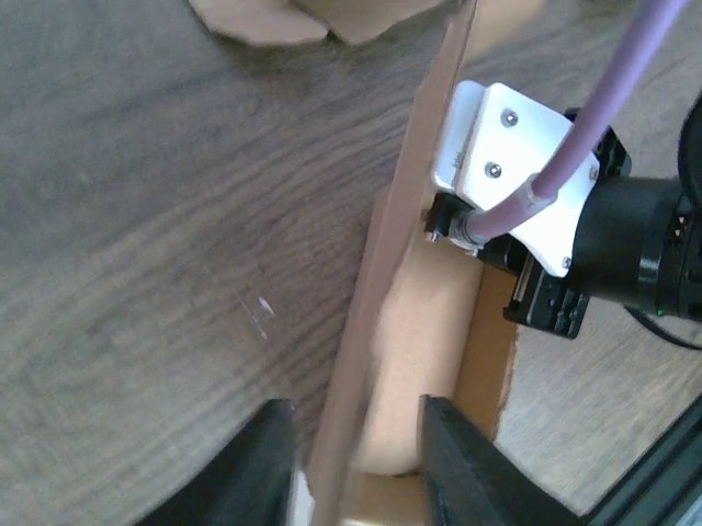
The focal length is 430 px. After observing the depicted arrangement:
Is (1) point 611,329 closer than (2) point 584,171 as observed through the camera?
No

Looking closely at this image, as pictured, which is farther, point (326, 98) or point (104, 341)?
point (326, 98)

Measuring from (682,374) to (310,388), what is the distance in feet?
1.051

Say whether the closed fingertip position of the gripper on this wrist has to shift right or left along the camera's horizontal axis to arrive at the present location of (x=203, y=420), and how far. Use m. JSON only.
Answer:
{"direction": "left", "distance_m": 0.088}

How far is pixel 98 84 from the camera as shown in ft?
0.805

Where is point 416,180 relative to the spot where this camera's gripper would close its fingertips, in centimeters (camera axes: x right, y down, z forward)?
(2.0, -6.4, 5.2)

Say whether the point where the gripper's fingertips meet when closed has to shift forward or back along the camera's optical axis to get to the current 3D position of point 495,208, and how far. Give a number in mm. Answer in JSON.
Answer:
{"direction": "forward", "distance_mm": 42}

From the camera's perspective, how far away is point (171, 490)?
23.9 cm

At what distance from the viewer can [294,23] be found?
0.265 metres

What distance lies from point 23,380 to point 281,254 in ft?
0.498

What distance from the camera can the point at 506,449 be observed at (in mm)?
305

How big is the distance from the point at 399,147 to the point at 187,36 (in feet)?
0.497

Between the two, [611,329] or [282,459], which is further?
[611,329]

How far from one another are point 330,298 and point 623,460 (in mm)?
270

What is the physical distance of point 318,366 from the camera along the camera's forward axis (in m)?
0.269

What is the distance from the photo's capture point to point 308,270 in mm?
273

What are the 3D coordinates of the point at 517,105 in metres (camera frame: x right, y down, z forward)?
(0.058, -0.057, 0.152)

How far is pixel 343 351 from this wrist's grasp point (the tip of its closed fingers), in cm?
17.0

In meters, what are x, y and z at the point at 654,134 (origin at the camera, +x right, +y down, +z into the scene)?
(0.262, -0.116, 0.373)

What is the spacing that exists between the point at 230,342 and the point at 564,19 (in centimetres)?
36.6

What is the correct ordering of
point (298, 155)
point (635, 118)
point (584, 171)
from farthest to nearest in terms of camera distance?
point (635, 118), point (298, 155), point (584, 171)

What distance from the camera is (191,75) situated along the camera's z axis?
0.261 meters

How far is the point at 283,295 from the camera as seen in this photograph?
26.7 centimetres

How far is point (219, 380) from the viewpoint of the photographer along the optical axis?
252 mm

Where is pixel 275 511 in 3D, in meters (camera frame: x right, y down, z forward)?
(-0.015, 0.046, 0.079)

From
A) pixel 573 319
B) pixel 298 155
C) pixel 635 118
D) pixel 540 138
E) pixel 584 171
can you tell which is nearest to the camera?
pixel 540 138

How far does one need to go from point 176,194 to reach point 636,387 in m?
0.374
